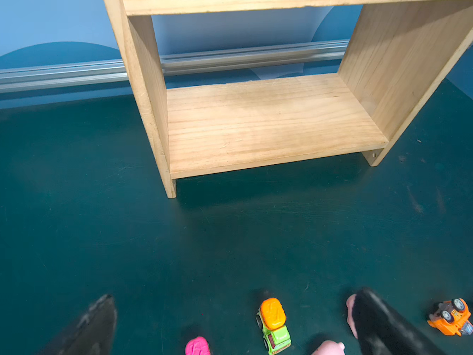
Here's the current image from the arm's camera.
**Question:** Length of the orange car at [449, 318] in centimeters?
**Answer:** 5.0 cm.

